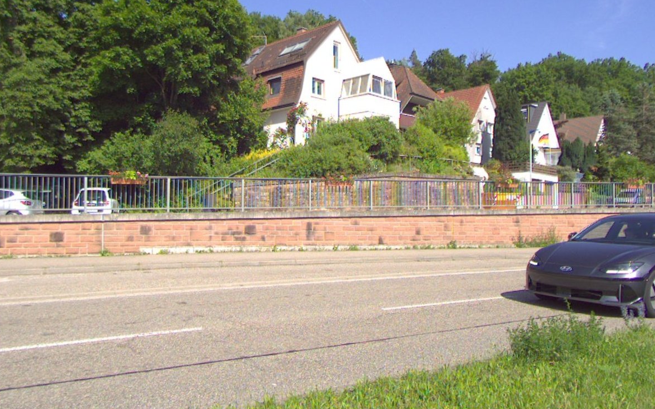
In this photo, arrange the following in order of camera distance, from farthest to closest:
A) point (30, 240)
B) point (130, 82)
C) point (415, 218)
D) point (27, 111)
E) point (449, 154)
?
point (449, 154) > point (130, 82) > point (27, 111) > point (415, 218) > point (30, 240)

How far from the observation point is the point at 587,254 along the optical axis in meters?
8.90

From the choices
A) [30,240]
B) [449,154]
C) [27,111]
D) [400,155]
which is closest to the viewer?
[30,240]

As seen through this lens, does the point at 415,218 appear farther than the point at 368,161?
No

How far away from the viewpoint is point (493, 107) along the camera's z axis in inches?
2488

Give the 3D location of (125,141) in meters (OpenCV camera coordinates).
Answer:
(-10.31, -3.10, 27.08)

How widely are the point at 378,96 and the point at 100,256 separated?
26.7 meters

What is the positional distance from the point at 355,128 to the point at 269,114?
1036cm

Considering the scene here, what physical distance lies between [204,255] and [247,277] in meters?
2.91

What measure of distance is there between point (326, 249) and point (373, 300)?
7590mm

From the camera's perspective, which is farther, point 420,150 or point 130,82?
point 420,150

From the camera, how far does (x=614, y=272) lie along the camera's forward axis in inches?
332

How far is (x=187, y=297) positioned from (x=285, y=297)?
1555mm

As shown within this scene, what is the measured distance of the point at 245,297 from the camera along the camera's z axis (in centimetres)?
865

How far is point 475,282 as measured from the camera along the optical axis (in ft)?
37.0

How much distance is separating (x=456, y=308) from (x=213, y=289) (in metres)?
3.95

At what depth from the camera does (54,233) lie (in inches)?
537

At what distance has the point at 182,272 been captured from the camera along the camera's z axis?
36.2 ft

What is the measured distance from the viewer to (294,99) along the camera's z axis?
28580mm

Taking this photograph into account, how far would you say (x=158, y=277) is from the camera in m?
10.4

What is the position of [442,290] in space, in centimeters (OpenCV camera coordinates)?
(200, 146, 995)

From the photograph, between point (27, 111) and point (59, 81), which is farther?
point (59, 81)

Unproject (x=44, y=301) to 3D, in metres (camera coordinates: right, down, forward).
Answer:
(-4.23, 1.39, 7.78)
